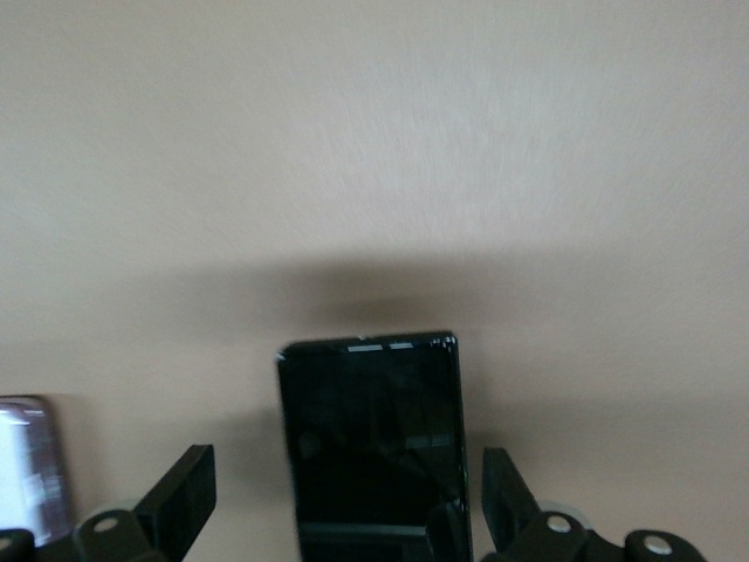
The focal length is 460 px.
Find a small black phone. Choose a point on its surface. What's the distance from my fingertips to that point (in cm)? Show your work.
Where the fingertips would meet: at (349, 457), depth: about 16.4 cm
Small black phone: at (372, 409), depth: about 17.2 cm
Forward = object depth - fingertip depth = 17.2 - 16.4 = 0.8 cm
Right of the fingertips: about 0.8 cm
Down from the fingertips: about -1.6 cm
Straight-line distance = sqrt(forward^2 + right^2 + down^2) = sqrt(0.8^2 + 0.8^2 + (-1.6)^2) = 2.0 cm
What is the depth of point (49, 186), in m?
0.185
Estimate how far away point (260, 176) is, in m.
0.178
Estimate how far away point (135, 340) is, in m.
0.193
